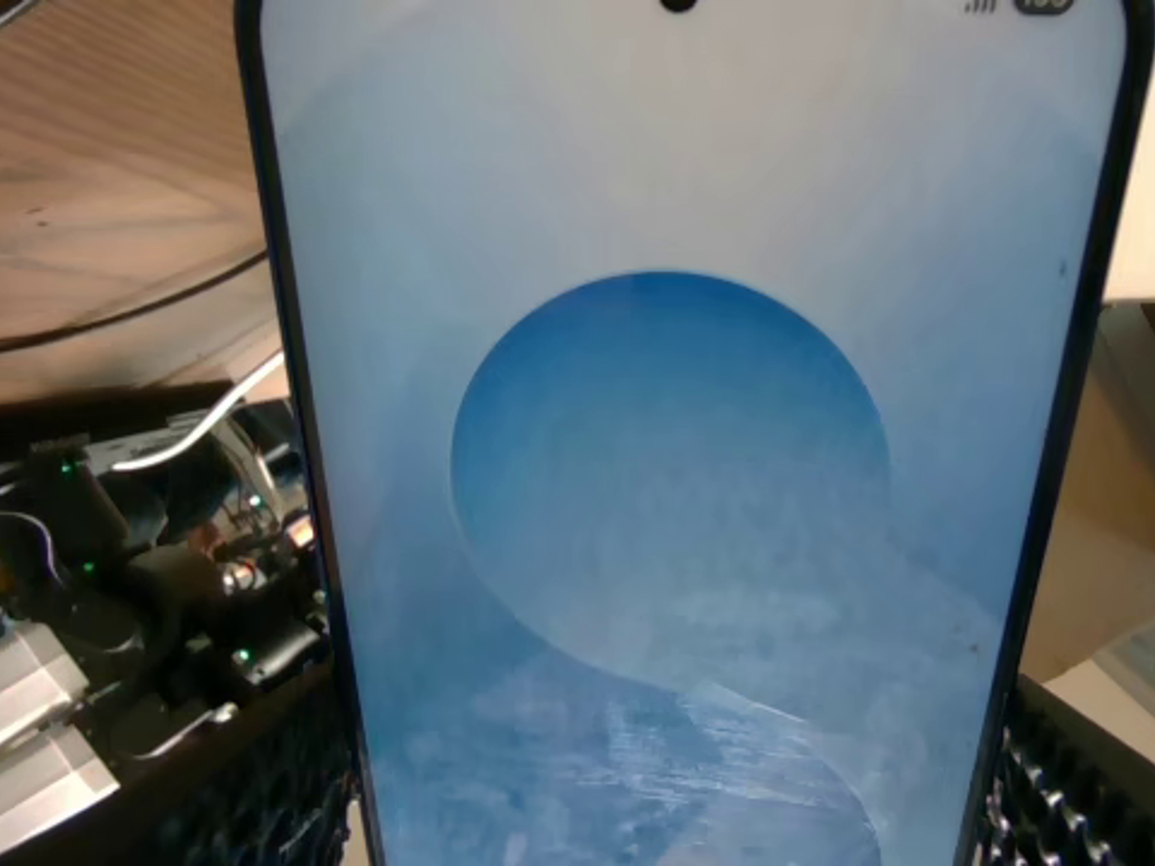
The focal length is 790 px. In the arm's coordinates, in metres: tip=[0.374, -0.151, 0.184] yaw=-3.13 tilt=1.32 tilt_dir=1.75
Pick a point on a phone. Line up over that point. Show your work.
Phone: at (670, 482)
Where the gripper would land: (666, 710)
Offset right in the picture: about 0.017 m
Offset up in the picture: about 0.015 m
Picture right, in the arm's axes = (cos(yaw), sin(yaw)) = (cos(-3.13), sin(-3.13)) = (-1.000, -0.012)
Picture up, in the arm's axes = (-sin(yaw), cos(yaw)) = (0.012, -1.000)
Move = offset right * picture right + offset up * picture up = 0.017 * (-1.000, -0.012) + 0.015 * (0.012, -1.000) = (-0.017, -0.015) m
Target = tip + move = (0.374, -0.151) + (-0.017, -0.015) = (0.357, -0.166) m
Length of the move = sqrt((-0.017)^2 + (-0.015)^2) = 0.023 m
Lined up to begin with (within 0.02 m)? 0.023 >= 0.02, so no
